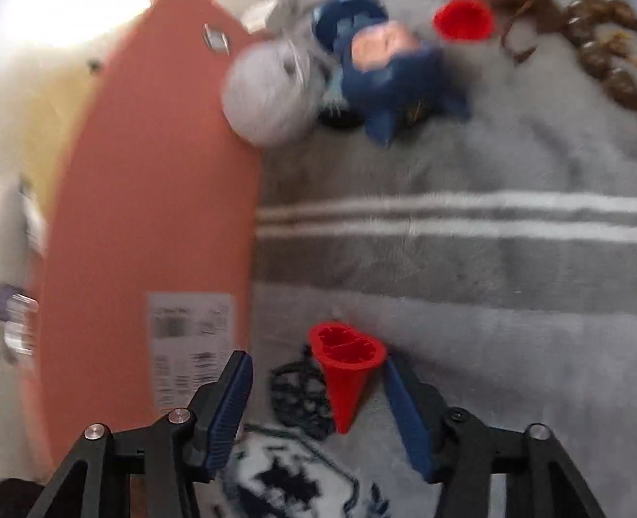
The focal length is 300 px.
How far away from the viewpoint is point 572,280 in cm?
6.4

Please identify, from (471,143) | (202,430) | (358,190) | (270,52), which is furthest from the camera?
(270,52)

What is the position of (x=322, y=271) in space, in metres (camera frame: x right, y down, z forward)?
(0.002, 0.005, 0.121)

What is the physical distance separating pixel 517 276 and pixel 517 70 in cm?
8.4

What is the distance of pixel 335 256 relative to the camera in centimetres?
11.9

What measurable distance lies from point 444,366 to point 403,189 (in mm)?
63

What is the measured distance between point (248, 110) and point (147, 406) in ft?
0.539

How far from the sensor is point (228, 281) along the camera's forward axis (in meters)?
0.164

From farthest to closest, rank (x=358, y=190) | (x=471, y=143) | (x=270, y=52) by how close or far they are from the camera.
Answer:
1. (x=270, y=52)
2. (x=358, y=190)
3. (x=471, y=143)

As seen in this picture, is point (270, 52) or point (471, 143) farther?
point (270, 52)

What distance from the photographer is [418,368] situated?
90 millimetres

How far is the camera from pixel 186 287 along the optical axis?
14.5cm

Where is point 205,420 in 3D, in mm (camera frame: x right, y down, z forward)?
(-32, 46, 73)

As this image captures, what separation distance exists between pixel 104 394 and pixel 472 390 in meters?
0.147

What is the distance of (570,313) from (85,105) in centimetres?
20.8

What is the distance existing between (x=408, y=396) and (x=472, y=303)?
34 millimetres

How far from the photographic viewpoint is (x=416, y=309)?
9.4cm

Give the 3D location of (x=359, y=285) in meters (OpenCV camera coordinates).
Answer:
(0.015, 0.010, 0.109)

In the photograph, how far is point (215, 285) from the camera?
158mm

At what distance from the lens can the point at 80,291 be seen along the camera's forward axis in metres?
0.098

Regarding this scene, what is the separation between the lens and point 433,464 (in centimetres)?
5.9

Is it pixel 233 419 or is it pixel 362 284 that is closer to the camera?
pixel 233 419
